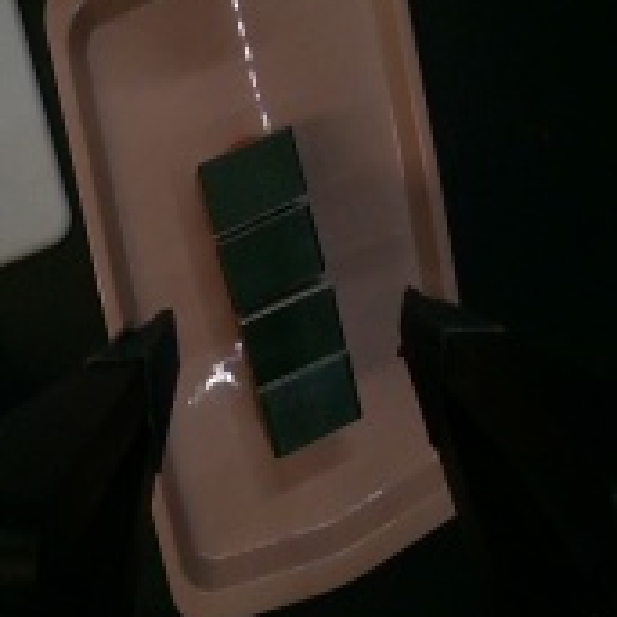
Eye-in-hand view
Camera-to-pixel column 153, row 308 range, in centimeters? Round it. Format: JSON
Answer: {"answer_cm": 24}
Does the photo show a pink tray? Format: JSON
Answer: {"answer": true}
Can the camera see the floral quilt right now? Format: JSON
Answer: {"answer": false}
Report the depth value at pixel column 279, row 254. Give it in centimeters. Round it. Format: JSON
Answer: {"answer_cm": 22}
